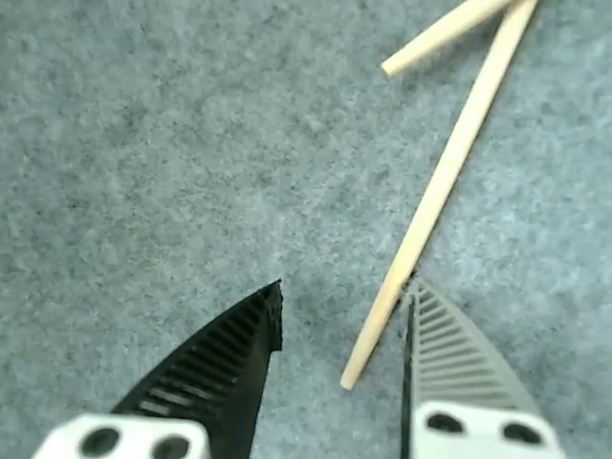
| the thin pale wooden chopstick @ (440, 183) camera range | 11.1 cm |
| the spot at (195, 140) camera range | 12.3 cm |
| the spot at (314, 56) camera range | 11.3 cm |
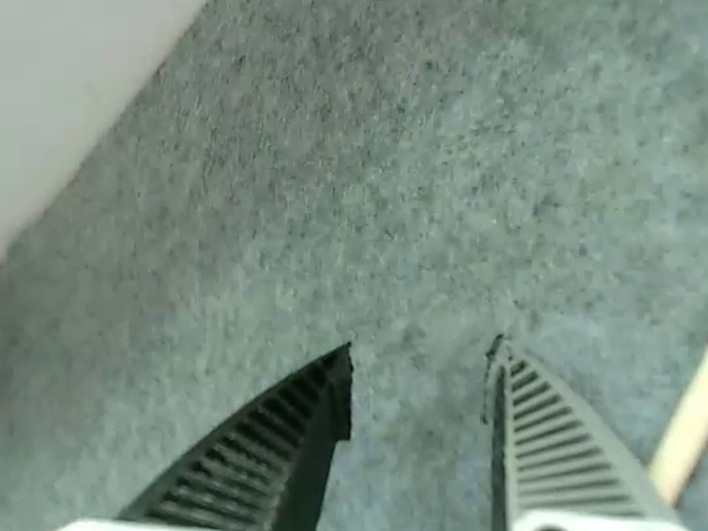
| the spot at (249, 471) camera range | 9.4 cm |
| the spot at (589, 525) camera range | 7.4 cm |
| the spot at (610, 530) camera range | 7.3 cm |
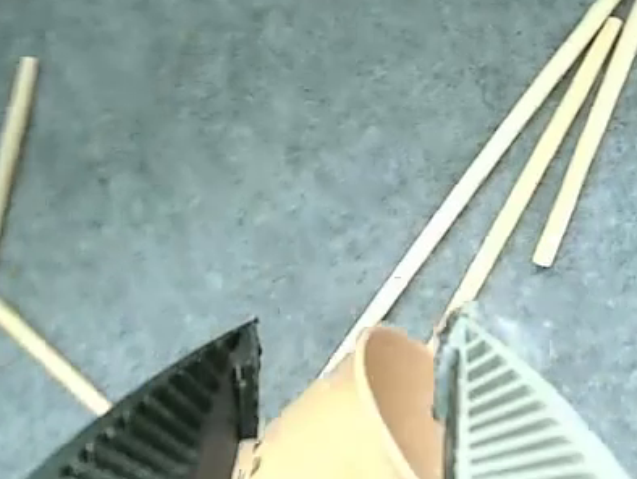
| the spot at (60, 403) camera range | 25.3 cm |
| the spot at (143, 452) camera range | 9.7 cm |
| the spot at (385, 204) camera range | 23.6 cm |
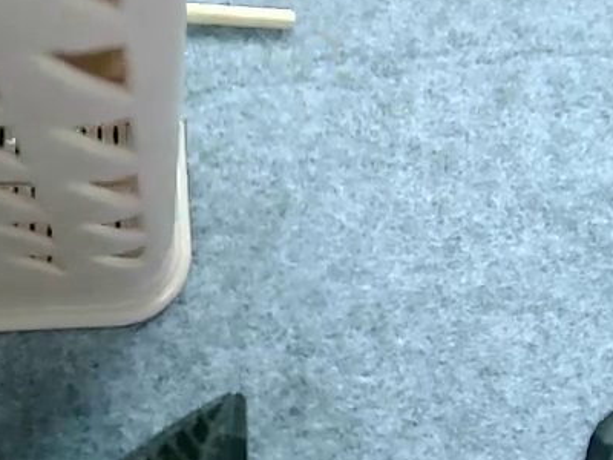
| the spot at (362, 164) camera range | 19.8 cm |
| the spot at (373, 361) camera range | 17.4 cm |
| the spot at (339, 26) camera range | 21.9 cm |
